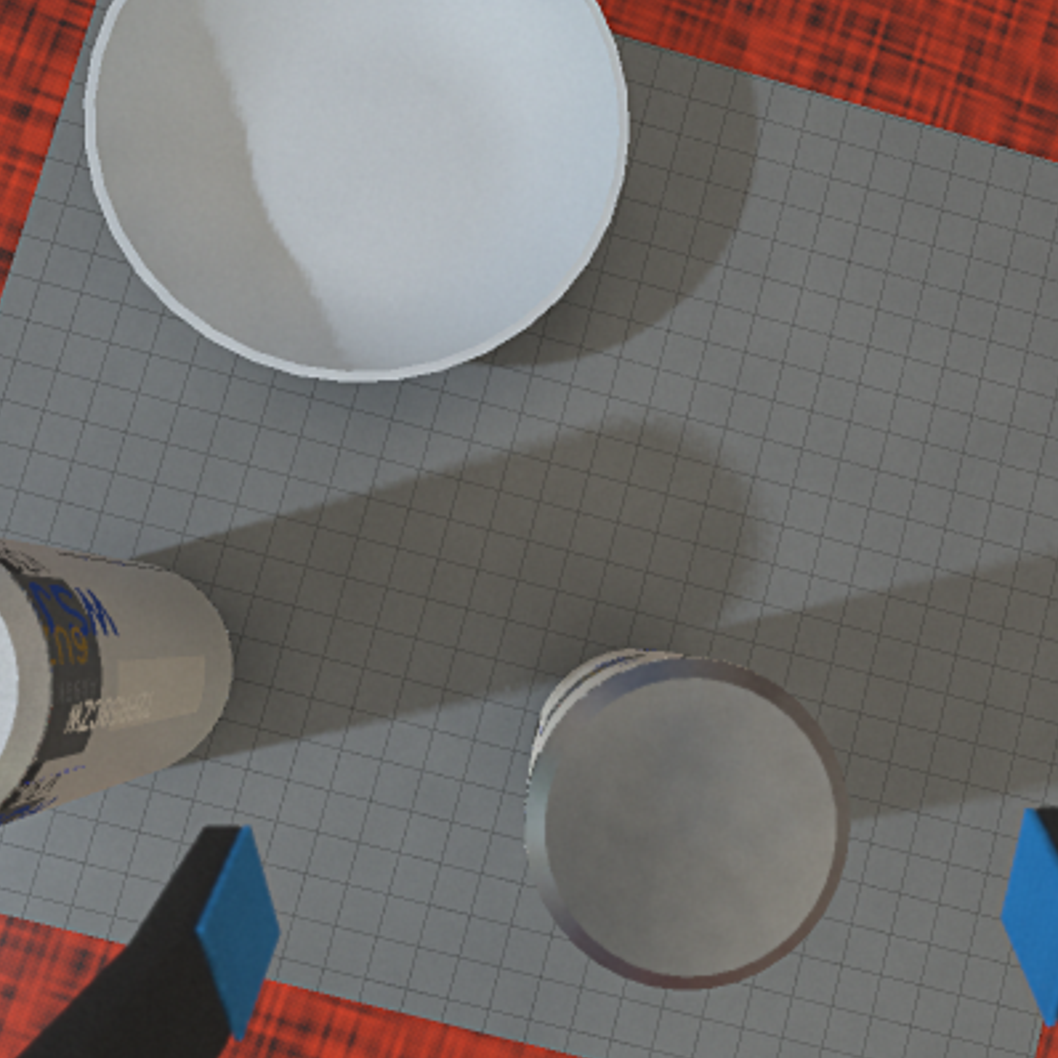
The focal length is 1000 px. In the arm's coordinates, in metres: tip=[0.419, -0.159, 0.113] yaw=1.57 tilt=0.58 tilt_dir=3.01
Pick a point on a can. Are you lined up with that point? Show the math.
Can: pixel (681, 817)
Where the gripper would land: (604, 788)
Gap right in the image ~ 0.015 m
Gap up in the image ~ -0.006 m
Image right, in the arm's axes = (cos(yaw), sin(yaw)) = (cos(1.57), sin(1.57)) = (0.001, 1.000)
Image up, in the arm's axes = (-sin(yaw), cos(yaw)) = (-1.000, 0.001)
Move = gap right * image right + gap up * image up = 0.015 * (0.001, 1.000) + (-0.006) * (-1.000, 0.001) = (0.006, 0.015) m
New position = tip + move = (0.419, -0.159) + (0.006, 0.015) = (0.425, -0.144) m
Length of the move = sqrt(0.006**2 + 0.015**2) = 0.016 m
Lined up (within 0.02 m)? 0.016 < 0.02, so yes
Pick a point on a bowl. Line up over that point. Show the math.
Bowl: pixel (357, 139)
Where the gripper would land: (604, 788)
Gap right in the image ~ -0.068 m
Gap up in the image ~ 0.192 m
Image right, in the arm's axes = (cos(yaw), sin(yaw)) = (cos(1.57), sin(1.57)) = (0.001, 1.000)
Image up, in the arm's axes = (-sin(yaw), cos(yaw)) = (-1.000, 0.001)
Move = gap right * image right + gap up * image up = -0.068 * (0.001, 1.000) + 0.192 * (-1.000, 0.001) = (-0.192, -0.068) m
New position = tip + move = (0.419, -0.159) + (-0.192, -0.068) = (0.227, -0.227) m
Length of the move = sqrt((-0.192)**2 + (-0.068)**2) = 0.204 m
Lined up to begin with (within 0.02 m)? 0.204 >= 0.02, so no
